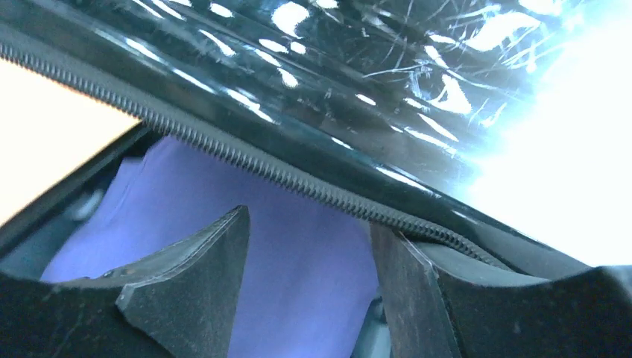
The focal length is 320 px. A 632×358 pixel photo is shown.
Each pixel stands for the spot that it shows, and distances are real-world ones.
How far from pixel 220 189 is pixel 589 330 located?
0.928 feet

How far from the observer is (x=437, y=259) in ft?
0.275

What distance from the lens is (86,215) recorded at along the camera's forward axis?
0.895 ft

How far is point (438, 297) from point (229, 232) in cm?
7.2

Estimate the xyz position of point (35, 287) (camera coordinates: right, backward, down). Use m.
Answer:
(-0.034, -0.039, 0.014)

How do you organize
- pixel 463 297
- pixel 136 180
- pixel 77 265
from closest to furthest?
pixel 463 297, pixel 77 265, pixel 136 180

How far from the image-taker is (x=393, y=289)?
0.369 feet

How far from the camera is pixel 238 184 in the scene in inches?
11.80

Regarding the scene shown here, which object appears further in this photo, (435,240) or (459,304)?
(435,240)

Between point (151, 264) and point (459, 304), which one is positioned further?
point (151, 264)

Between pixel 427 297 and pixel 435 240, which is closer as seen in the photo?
pixel 427 297

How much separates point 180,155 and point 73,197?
0.095m

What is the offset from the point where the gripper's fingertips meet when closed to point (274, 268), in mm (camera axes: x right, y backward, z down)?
(-26, -122, 60)

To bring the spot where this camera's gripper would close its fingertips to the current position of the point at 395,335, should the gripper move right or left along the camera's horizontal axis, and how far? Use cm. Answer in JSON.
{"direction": "right", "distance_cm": 3.5}

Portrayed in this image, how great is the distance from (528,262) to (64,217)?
32.4cm

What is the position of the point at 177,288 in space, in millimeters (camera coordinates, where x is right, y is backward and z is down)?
(-30, -71, 25)

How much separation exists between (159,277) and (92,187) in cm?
27.5

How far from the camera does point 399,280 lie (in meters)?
0.105

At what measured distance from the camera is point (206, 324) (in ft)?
0.291

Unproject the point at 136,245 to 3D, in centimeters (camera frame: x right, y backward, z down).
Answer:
(-14.2, -25.5, 5.4)

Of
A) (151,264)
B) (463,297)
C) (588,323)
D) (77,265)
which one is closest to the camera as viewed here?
(588,323)

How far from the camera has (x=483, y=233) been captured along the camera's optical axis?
10.6 cm

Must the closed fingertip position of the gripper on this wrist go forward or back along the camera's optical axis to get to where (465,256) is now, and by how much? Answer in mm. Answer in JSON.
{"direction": "back", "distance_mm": 61}

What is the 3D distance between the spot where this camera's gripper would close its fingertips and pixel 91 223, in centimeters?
21.6

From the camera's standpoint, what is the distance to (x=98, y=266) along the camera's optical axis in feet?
0.799

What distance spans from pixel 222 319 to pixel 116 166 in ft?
0.869

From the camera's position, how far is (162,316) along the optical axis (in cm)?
6.4
